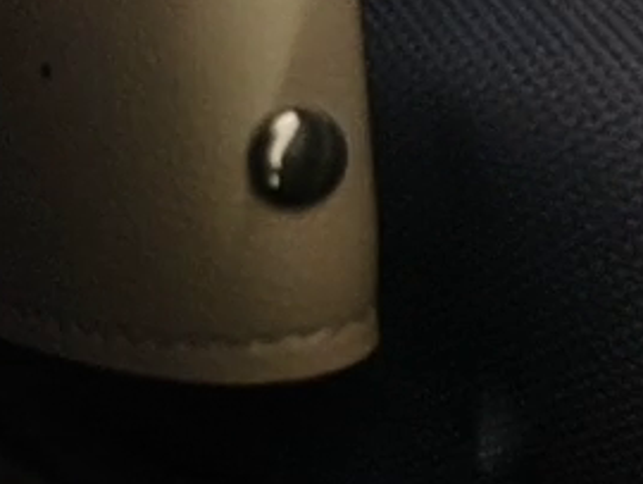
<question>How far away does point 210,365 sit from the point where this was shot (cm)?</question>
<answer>Approximately 6.6 cm.</answer>
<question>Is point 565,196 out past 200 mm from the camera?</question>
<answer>no</answer>
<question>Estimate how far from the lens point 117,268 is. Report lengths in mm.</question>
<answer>Point 117,268 sits about 64 mm away.</answer>
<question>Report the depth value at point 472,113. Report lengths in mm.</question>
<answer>Somewhere near 98 mm.</answer>
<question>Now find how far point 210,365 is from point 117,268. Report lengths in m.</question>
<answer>0.011 m</answer>
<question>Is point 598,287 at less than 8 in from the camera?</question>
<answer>yes</answer>
